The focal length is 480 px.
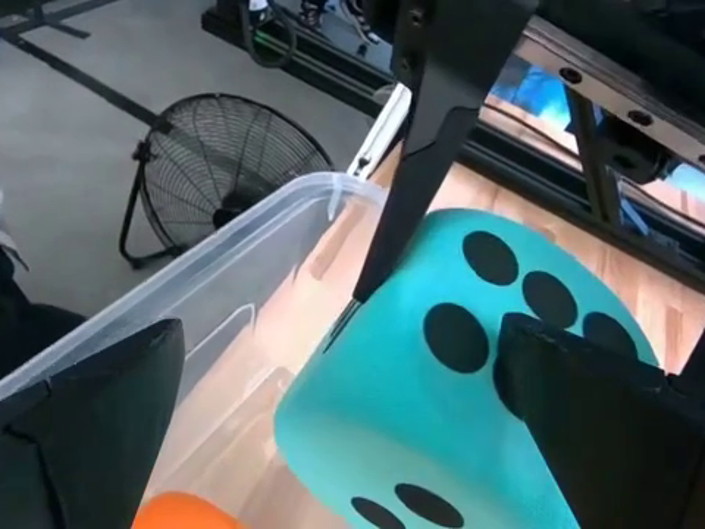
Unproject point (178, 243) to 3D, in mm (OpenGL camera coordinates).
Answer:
(-461, 56, -1231)

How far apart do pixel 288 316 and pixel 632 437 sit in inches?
11.20

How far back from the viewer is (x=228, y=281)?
0.613 feet

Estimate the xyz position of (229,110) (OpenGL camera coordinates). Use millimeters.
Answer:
(-258, 322, -984)

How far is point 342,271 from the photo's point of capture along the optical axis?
38.7cm

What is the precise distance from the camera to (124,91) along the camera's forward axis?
1693mm

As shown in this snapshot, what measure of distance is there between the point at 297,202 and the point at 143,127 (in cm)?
162.6

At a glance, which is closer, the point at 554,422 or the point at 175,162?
the point at 554,422

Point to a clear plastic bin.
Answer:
(209,279)

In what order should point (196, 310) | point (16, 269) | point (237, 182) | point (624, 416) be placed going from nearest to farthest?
point (624, 416)
point (196, 310)
point (16, 269)
point (237, 182)

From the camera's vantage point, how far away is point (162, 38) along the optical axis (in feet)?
6.532

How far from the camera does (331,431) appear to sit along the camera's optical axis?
11.2 cm

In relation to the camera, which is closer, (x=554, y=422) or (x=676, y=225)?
(x=554, y=422)

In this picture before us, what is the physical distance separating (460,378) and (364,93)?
48.0 centimetres

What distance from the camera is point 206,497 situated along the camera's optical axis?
0.256 meters

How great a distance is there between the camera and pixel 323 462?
12.1cm

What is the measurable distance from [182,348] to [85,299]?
1212 millimetres

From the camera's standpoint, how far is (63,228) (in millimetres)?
1250
